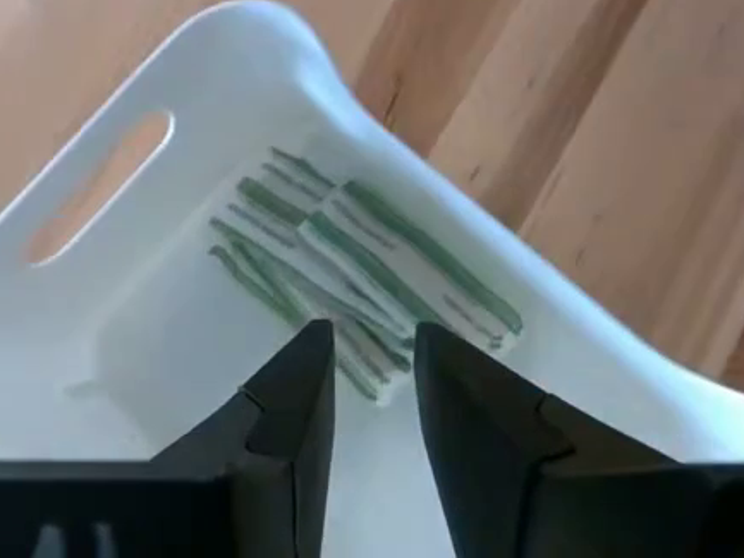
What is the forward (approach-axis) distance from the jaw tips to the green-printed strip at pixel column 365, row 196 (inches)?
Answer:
3.8 inches
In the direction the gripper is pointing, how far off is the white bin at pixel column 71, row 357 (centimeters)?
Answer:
8.2 centimeters
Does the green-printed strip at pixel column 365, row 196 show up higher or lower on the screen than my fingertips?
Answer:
Higher
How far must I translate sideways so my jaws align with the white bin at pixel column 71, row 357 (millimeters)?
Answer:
Left: 106 millimeters
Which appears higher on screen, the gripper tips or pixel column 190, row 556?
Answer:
The gripper tips
